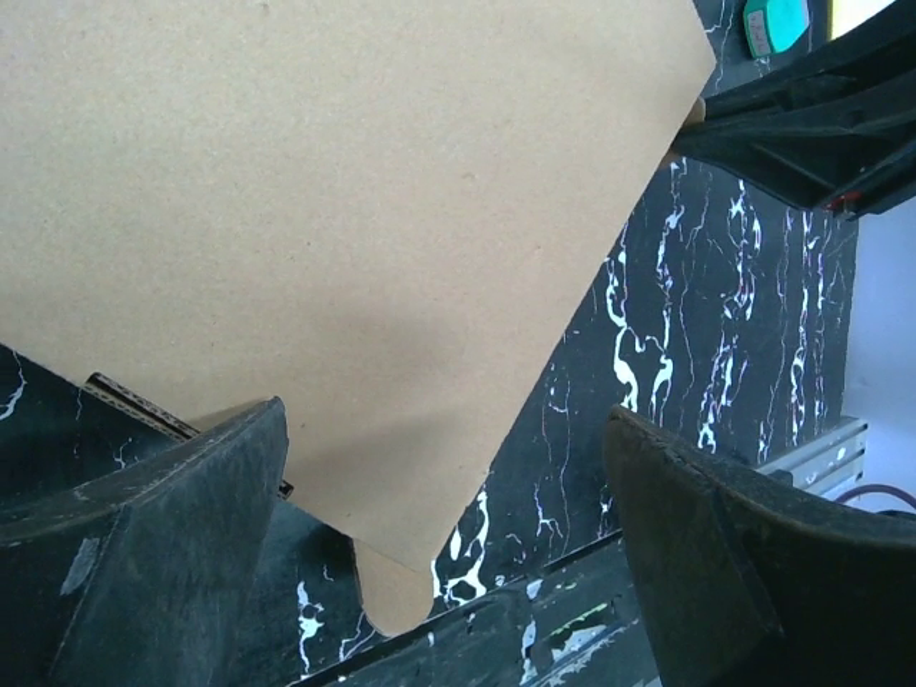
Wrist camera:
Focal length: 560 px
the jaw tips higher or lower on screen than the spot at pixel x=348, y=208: Lower.
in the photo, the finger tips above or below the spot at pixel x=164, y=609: Above.
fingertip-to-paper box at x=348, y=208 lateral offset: Left 0.025 m.
